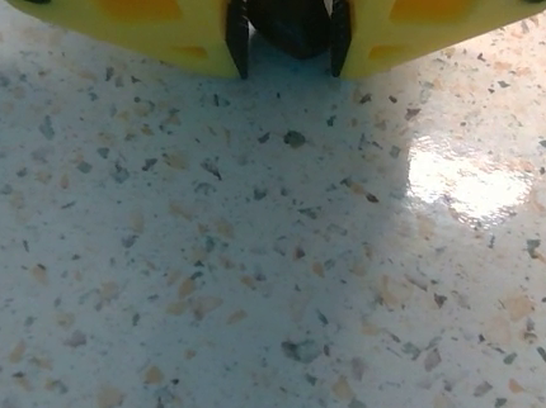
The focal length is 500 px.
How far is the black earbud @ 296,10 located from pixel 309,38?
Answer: 0.5 cm
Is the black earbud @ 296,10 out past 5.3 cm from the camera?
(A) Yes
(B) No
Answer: A
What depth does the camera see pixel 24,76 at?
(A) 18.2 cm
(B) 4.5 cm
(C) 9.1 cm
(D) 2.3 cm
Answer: C
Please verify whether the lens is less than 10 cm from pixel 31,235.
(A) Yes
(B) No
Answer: A
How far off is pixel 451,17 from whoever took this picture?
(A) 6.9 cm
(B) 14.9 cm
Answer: A
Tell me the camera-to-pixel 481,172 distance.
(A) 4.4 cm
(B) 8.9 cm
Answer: B
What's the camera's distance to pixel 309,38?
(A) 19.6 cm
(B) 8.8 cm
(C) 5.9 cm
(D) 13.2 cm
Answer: B
